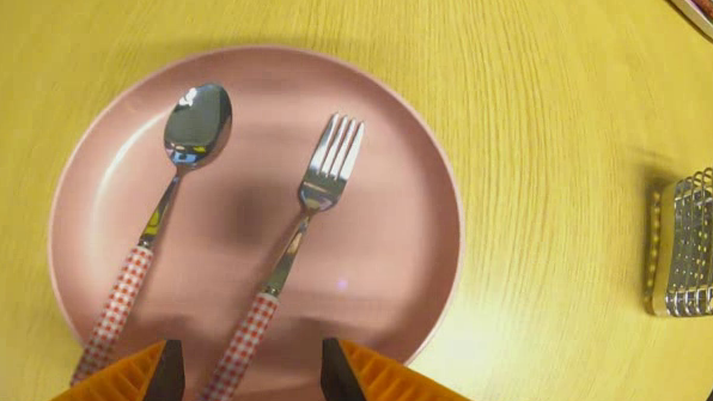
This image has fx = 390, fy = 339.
**Question:** Give the depth of the pink plate at [398, 273] relative to the camera.
**Answer:** 19 centimetres

**Question:** Give the depth of the point at [532, 244] relative to the camera.
**Answer:** 21 centimetres

**Question:** Give the depth of the point at [369, 269] relative to the camera.
**Answer:** 19 centimetres

**Question:** Give the depth of the point at [535, 31] relative to the camera.
**Answer:** 25 centimetres

**Question:** Give the depth of the point at [558, 114] relative to the camera.
**Answer:** 23 centimetres

**Question:** Give the depth of the point at [81, 242] relative to the camera.
**Answer:** 17 centimetres

**Question:** The point at [397, 165] — depth?
**Answer:** 20 centimetres

**Question:** Work out how far the point at [578, 153] is from the camera's viewpoint.
**Answer:** 22 centimetres

